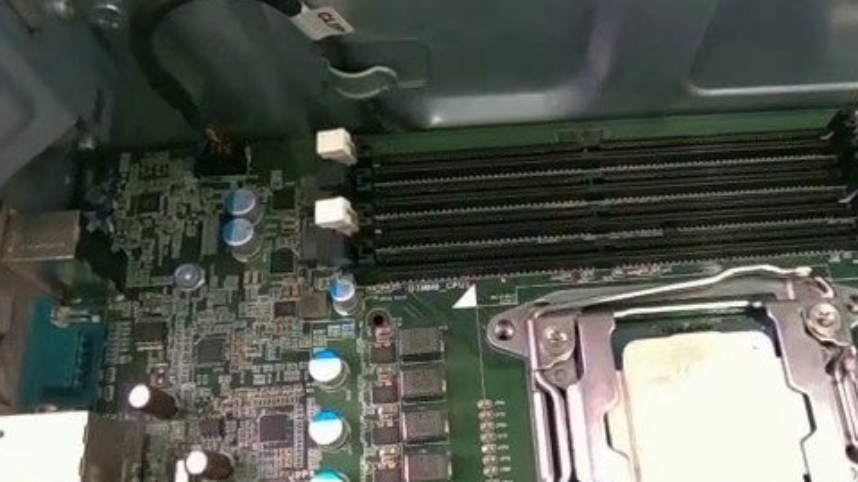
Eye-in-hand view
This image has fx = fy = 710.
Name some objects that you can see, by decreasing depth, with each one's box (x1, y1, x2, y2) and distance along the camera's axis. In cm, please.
1. black RAM slot: [358, 131, 831, 181], 20.4 cm
2. black RAM slot: [362, 158, 844, 213], 20.2 cm
3. black RAM slot: [374, 194, 847, 247], 19.9 cm
4. blue-topped capacitor: [222, 188, 263, 224], 19.2 cm
5. blue-topped capacitor: [222, 219, 262, 262], 18.8 cm
6. blue-topped capacitor: [330, 276, 360, 315], 18.4 cm
7. blue-topped capacitor: [308, 349, 349, 391], 17.6 cm
8. blue-topped capacitor: [308, 410, 349, 450], 17.0 cm

